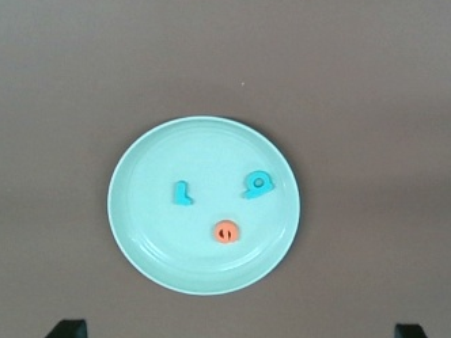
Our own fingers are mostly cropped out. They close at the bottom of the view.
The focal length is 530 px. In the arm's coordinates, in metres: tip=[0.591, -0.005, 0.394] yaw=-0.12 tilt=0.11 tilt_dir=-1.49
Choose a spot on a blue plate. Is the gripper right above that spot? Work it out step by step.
Blue plate: at (203, 190)
Where the gripper would land: (257, 118)
Error right in the picture ≈ -0.060 m
Error up in the picture ≈ -0.077 m
Picture right, in the arm's axes = (cos(yaw), sin(yaw)) = (cos(-0.12), sin(-0.12)) = (0.993, -0.120)
Picture up, in the arm's axes = (-sin(yaw), cos(yaw)) = (0.120, 0.993)
Move = error right × picture right + error up × picture up = -0.060 × (0.993, -0.120) + (-0.077) × (0.120, 0.993) = (-0.069, -0.069) m
Goal = tip + move = (0.591, -0.005) + (-0.069, -0.069) = (0.522, -0.074) m
Distance to move = √((-0.069)² + (-0.069)²) = 0.098 m
Lined up (within 0.02 m)? 0.098 ≥ 0.02, so no
